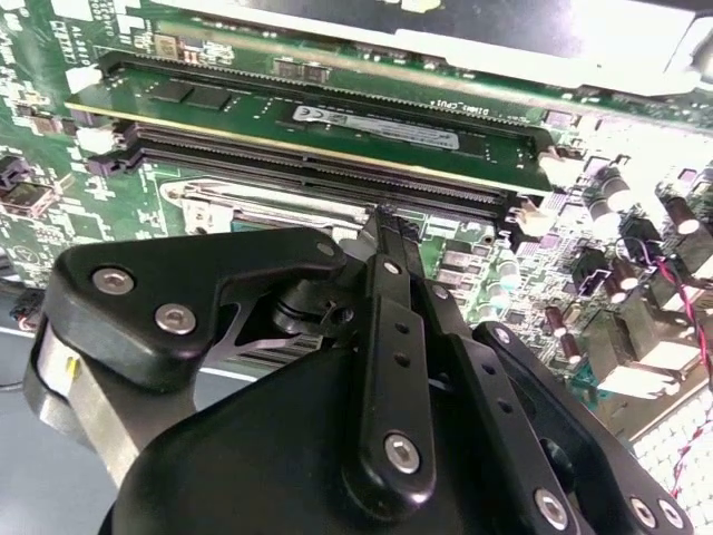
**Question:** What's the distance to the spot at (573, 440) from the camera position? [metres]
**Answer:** Around 0.093 m

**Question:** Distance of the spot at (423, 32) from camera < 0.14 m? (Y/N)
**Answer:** Y

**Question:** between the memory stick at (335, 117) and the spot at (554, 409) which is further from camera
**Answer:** The memory stick at (335, 117)

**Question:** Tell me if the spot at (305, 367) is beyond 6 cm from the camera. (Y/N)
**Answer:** Y

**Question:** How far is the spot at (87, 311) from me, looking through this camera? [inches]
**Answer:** Around 2.6 in

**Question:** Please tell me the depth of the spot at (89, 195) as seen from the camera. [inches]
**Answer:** Around 7.2 in

